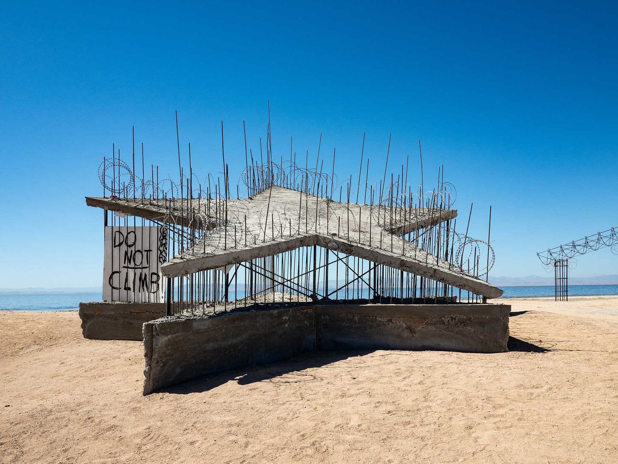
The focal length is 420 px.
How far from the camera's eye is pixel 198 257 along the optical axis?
24.5 feet

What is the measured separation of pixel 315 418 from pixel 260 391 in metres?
1.29

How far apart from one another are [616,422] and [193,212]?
8.75m

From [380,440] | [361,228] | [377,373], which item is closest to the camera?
[380,440]

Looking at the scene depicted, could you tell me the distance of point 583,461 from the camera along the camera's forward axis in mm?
4188

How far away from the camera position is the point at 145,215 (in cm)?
1151

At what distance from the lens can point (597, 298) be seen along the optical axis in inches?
973

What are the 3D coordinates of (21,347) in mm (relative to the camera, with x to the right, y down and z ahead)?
(-7649, 3074, 11281)

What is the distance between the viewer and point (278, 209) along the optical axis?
11.4m

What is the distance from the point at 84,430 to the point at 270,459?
2632 millimetres

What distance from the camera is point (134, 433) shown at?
5.31 meters

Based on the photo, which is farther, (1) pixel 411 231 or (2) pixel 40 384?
(1) pixel 411 231

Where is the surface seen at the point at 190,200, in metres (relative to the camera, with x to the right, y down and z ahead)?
(-2.49, -0.65, 8.93)

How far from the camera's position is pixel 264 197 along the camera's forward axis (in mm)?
12742

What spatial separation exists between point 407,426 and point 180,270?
172 inches

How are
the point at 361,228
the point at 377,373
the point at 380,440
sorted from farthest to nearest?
1. the point at 361,228
2. the point at 377,373
3. the point at 380,440

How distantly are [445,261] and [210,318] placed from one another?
5476 mm

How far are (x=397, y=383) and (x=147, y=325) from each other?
3.97 meters

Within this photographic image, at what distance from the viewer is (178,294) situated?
786 centimetres

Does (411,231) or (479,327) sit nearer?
(479,327)

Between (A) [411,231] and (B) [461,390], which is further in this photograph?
(A) [411,231]

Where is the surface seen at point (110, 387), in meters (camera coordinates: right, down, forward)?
(-3.46, 2.70, 7.38)

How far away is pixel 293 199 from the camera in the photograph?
41.6ft
